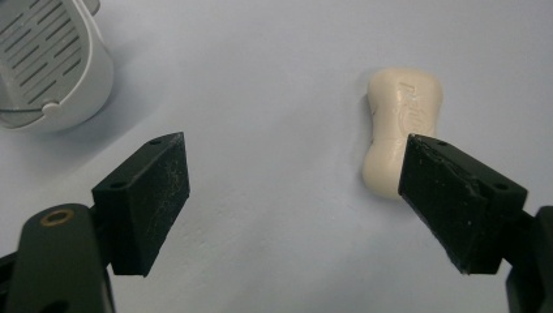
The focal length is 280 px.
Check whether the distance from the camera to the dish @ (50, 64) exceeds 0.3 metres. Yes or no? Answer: No
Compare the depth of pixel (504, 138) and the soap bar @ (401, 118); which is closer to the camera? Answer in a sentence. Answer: Of pixel (504, 138) and the soap bar @ (401, 118), nearest the camera position is the soap bar @ (401, 118).
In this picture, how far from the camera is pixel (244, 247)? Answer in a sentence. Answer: The depth of pixel (244, 247) is 0.186 metres.
